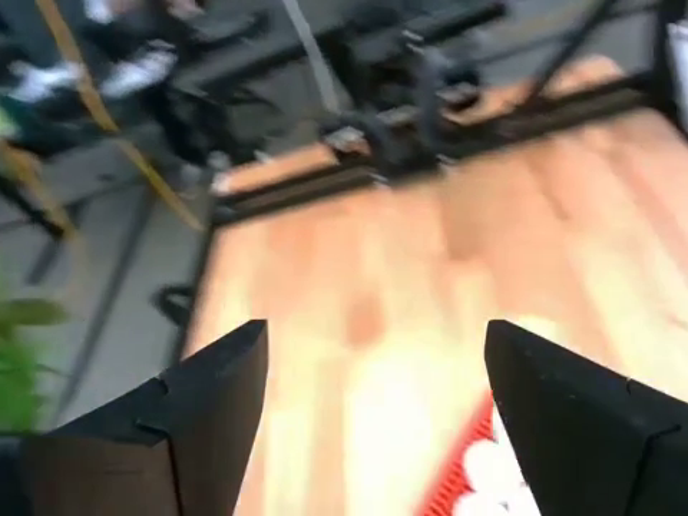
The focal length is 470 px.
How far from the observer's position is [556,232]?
600 millimetres

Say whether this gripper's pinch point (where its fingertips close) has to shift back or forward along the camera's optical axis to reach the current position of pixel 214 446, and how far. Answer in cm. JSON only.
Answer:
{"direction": "back", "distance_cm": 4.4}

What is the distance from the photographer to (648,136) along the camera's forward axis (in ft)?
2.16

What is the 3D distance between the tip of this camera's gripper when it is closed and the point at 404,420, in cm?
42.2

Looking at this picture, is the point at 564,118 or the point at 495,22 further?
the point at 495,22

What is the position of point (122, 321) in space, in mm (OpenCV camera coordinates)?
(-1157, 333, 2389)

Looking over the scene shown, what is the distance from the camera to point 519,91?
0.82 metres

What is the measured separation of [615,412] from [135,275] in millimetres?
2865

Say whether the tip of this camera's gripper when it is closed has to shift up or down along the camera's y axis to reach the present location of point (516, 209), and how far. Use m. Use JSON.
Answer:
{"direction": "up", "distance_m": 0.087}

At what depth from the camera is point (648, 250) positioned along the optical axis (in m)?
0.54

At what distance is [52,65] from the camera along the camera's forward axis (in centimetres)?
263.7

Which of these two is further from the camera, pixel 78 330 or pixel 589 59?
pixel 78 330

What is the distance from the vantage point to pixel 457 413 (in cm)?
48.4

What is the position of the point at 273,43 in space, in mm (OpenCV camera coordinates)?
(-158, -476, 1029)

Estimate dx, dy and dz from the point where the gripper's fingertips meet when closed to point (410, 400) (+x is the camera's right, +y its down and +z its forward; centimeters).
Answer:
(6.5, 13.7, 40.2)

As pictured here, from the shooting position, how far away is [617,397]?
0.222 feet

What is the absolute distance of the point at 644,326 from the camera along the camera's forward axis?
0.48m

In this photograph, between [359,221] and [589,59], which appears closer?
[359,221]

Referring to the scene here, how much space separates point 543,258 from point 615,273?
3.14 inches

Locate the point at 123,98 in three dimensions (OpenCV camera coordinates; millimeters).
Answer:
(-963, -699, 2008)

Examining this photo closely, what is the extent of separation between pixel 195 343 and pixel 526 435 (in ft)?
2.15

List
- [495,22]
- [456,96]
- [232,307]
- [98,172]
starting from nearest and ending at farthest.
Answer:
[456,96] → [232,307] → [495,22] → [98,172]

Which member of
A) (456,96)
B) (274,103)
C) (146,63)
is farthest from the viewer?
(274,103)

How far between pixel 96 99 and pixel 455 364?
6.973 ft

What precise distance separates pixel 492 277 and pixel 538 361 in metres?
0.53

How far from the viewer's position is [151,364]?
209.9 centimetres

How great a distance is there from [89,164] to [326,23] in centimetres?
381.5
